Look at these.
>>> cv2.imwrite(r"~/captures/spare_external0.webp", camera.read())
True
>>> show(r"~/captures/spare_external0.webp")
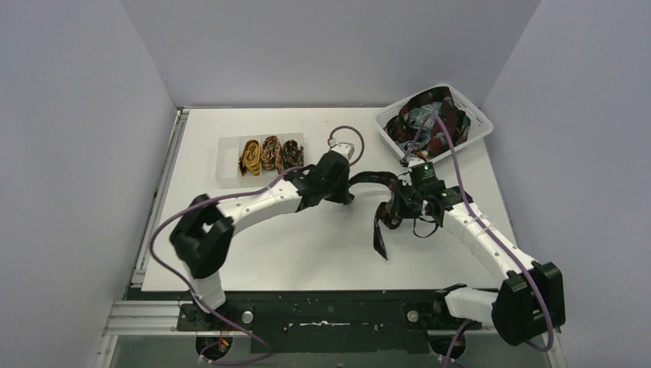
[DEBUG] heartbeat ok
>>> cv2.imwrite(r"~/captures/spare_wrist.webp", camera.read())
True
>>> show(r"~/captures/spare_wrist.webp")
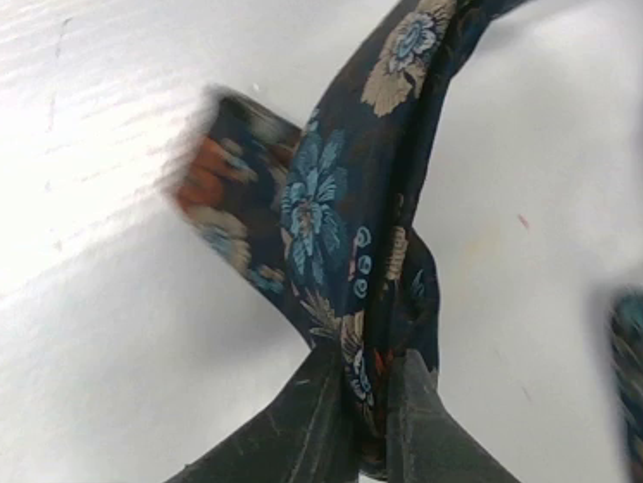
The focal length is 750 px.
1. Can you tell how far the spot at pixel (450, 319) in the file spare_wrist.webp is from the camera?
Close to 25.9 cm.
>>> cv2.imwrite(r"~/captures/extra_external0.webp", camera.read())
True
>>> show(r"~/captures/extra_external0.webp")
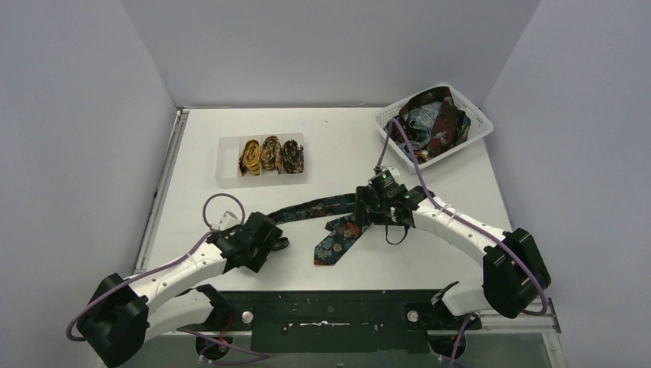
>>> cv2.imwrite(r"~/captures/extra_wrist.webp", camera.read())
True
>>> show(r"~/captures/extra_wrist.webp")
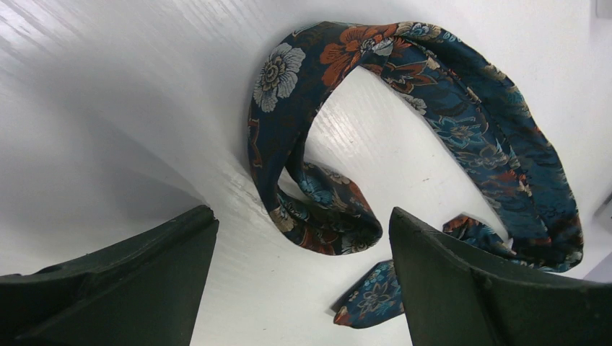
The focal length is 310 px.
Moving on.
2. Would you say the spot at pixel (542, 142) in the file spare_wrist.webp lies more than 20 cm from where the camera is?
yes
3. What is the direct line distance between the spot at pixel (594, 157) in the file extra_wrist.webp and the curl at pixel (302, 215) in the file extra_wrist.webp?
About 36.4 cm, straight-line.
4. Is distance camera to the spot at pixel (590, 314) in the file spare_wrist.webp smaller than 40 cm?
yes
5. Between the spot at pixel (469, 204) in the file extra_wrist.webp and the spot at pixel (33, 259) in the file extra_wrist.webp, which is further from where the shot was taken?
The spot at pixel (469, 204) in the file extra_wrist.webp is farther.
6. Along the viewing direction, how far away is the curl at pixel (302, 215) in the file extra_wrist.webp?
The camera is 15.7 cm from the curl at pixel (302, 215) in the file extra_wrist.webp.
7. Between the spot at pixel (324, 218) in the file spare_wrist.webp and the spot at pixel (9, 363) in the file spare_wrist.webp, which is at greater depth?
The spot at pixel (9, 363) in the file spare_wrist.webp is the farther one.
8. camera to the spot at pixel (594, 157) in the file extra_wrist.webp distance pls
I'd say 33.8 cm.
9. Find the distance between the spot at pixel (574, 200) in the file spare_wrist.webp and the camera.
That's 26.6 cm.
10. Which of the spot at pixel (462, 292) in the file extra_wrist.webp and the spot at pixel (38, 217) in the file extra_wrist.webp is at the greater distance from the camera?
The spot at pixel (38, 217) in the file extra_wrist.webp, I'd say.
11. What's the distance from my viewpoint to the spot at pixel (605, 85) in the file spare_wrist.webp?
It's 26.6 cm away.
